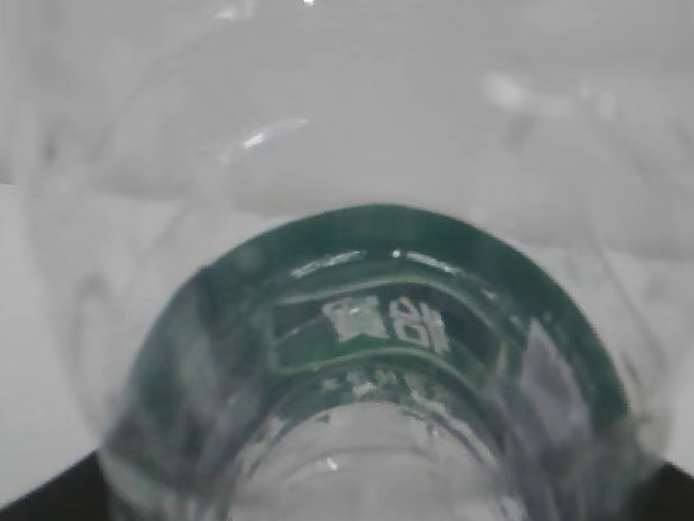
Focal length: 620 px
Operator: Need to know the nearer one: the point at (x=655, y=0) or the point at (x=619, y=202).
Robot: The point at (x=655, y=0)
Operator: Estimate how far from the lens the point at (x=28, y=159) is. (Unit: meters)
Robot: 0.457 meters
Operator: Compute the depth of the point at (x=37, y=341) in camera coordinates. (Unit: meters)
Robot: 0.314 meters
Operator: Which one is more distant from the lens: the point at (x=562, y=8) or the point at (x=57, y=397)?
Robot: The point at (x=562, y=8)
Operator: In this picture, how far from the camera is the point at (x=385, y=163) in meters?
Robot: 0.428 meters
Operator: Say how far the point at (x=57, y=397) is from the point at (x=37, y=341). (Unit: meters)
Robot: 0.043 meters
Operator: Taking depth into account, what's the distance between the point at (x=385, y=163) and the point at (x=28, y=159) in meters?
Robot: 0.257 meters
